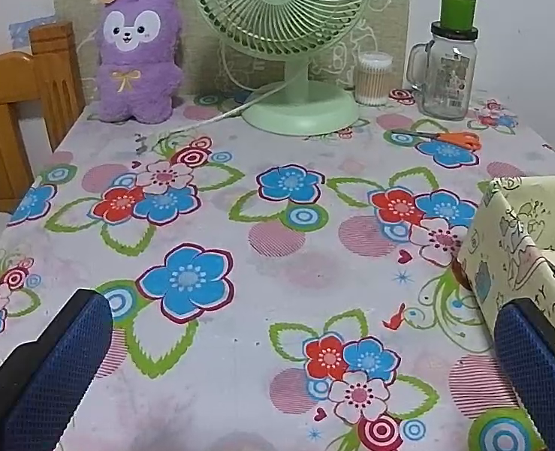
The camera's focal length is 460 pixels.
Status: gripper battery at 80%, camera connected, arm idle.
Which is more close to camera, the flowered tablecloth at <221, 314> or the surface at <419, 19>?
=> The flowered tablecloth at <221, 314>.
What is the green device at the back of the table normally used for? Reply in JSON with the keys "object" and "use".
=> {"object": "fan", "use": "blowing air to cool people or a room"}
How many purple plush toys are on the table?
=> There is one purple plush toy on the table.
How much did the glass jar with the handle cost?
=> The photo can't show what the glass jar cost, so I can't tell.
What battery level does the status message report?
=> 80%
